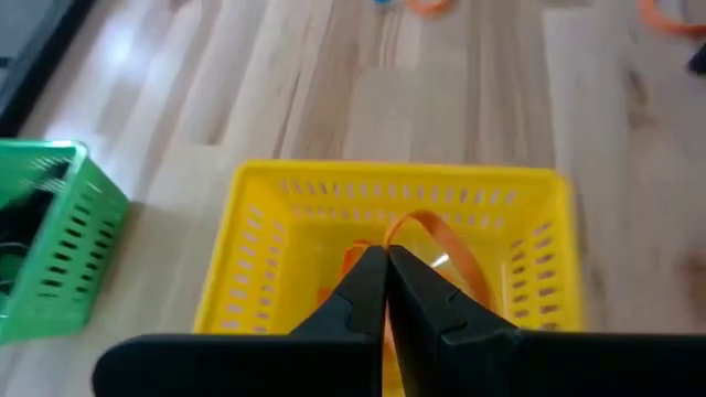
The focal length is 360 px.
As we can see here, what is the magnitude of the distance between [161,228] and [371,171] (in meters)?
0.158

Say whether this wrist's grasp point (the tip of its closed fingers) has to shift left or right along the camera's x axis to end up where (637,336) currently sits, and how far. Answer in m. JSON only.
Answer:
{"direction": "right", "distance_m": 0.018}

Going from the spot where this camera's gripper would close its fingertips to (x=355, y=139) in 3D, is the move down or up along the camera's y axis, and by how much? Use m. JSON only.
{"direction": "up", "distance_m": 0.061}

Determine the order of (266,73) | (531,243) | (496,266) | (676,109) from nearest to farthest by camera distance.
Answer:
(531,243) < (496,266) < (676,109) < (266,73)

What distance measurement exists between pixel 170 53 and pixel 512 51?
0.906ft

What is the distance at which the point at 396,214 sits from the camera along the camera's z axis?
0.196 m

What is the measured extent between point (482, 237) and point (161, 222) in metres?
0.205

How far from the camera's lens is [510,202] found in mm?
170

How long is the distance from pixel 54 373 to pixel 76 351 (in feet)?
0.052

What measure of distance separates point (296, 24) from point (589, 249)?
0.876 feet

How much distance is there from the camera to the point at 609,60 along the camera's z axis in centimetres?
23.5

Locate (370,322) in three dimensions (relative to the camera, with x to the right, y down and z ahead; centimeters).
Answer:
(0.3, 2.1, 6.1)

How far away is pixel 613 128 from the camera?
0.216 m

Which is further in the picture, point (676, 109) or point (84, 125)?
point (84, 125)

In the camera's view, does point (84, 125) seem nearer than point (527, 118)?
No

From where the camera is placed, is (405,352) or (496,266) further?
(496,266)

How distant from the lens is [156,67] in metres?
0.300

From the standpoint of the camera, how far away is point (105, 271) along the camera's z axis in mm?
230

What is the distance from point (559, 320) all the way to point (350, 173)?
10.6 centimetres

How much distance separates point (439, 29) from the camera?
26.9 cm

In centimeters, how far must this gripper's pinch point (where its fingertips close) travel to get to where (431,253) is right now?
9.6

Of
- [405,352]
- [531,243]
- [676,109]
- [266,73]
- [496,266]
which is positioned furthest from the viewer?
[266,73]

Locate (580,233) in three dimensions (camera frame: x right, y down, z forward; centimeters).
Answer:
(12.4, 1.7, 19.5)

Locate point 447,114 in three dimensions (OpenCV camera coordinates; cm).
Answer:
(6.1, -5.8, 23.8)

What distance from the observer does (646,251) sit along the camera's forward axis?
18.6cm

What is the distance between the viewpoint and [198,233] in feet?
0.760

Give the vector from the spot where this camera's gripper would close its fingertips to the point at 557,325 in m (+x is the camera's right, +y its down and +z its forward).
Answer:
(0.069, 0.030, 0.030)
